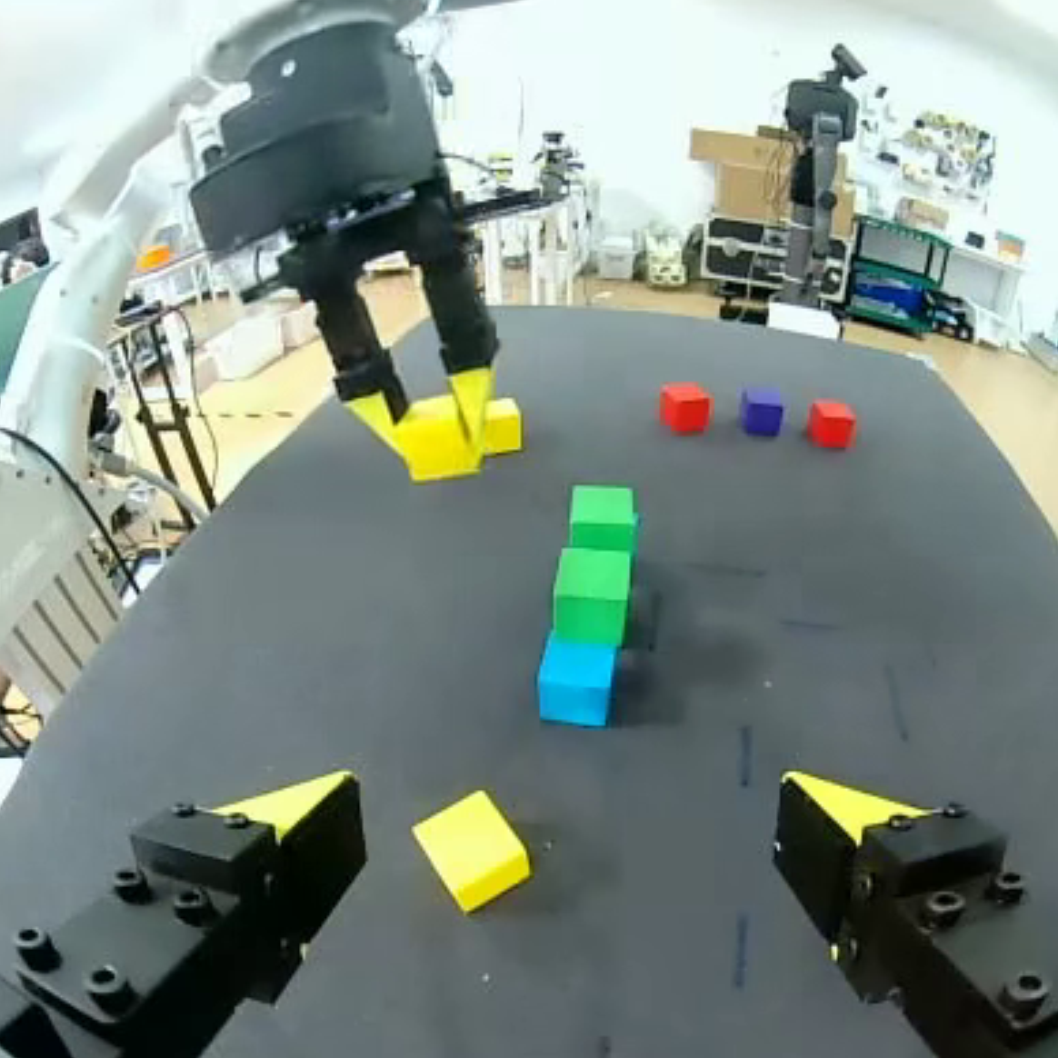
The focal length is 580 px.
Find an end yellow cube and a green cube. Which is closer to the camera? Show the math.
End yellow cube: pixel (473, 846), depth ≈ 18.1 cm
Green cube: pixel (593, 579), depth ≈ 23.8 cm
Depths: 18.1 < 23.8
Answer: end yellow cube
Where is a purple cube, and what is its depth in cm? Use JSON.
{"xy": [764, 410], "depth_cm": 44.3}
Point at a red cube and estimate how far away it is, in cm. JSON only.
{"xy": [685, 407], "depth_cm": 43.9}
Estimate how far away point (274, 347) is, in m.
2.62
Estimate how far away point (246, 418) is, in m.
2.12
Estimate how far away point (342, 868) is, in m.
0.09
